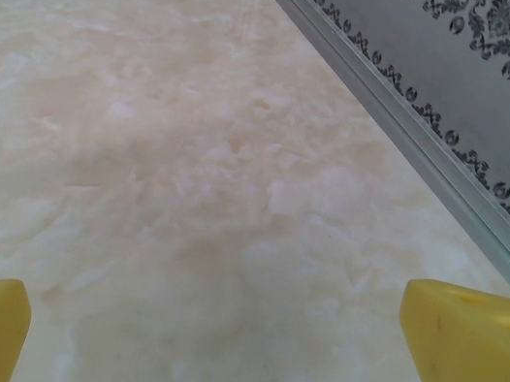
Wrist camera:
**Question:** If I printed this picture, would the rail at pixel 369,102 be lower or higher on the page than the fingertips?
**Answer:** Higher

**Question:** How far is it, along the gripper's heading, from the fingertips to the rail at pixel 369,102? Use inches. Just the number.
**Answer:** 9.8

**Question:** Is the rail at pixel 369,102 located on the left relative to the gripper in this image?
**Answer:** Nope

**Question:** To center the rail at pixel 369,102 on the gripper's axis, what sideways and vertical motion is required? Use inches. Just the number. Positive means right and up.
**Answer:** (5.3, -1.2)

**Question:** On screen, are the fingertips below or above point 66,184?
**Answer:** Below

